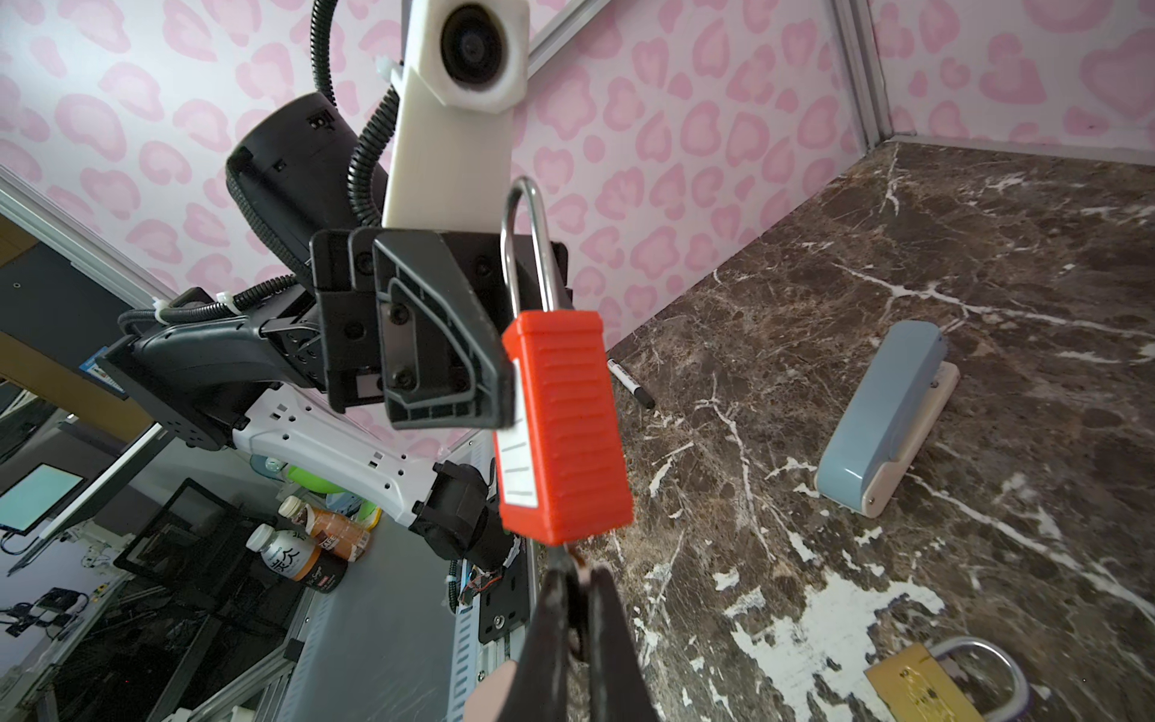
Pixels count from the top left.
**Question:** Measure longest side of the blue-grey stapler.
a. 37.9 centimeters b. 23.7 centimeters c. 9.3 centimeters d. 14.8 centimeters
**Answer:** d

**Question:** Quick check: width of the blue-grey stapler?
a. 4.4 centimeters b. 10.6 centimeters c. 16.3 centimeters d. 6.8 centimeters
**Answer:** d

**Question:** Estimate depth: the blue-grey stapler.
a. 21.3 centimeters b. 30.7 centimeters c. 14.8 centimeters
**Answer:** b

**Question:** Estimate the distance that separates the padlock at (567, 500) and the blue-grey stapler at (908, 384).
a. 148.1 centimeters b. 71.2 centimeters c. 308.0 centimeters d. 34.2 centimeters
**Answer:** d

